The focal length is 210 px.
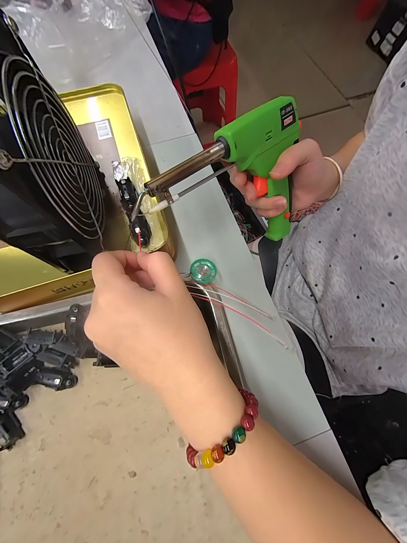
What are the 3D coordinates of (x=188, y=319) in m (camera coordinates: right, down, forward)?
(-0.010, 0.033, 0.147)

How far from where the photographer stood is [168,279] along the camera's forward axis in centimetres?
15.8

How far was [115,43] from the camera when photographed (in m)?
0.364

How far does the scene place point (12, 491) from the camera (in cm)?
18.4

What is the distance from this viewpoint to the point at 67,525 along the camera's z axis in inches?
6.95

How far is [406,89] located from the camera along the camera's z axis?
0.196m

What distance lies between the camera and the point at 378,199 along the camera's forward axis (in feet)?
0.730

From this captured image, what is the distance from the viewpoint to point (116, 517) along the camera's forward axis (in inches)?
7.02

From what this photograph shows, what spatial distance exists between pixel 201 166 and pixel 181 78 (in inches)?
33.68

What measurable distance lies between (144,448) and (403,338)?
0.858 feet

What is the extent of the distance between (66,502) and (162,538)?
8.7 centimetres

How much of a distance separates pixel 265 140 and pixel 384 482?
29.8 cm

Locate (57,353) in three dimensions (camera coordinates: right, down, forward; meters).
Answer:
(-0.142, 0.080, 0.207)

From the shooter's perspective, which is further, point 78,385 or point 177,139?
point 177,139

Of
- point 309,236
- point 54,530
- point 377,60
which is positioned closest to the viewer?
point 54,530

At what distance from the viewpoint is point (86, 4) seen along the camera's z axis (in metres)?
0.402

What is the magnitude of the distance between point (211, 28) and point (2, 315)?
3.385 feet

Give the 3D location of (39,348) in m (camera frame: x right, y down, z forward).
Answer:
(-0.163, 0.076, 0.212)

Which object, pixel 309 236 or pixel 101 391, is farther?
pixel 309 236

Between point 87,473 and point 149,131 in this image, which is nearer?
point 87,473

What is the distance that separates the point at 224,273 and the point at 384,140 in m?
0.223

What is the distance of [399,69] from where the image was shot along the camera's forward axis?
225mm

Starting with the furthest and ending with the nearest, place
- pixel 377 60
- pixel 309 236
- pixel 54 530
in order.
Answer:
1. pixel 377 60
2. pixel 309 236
3. pixel 54 530
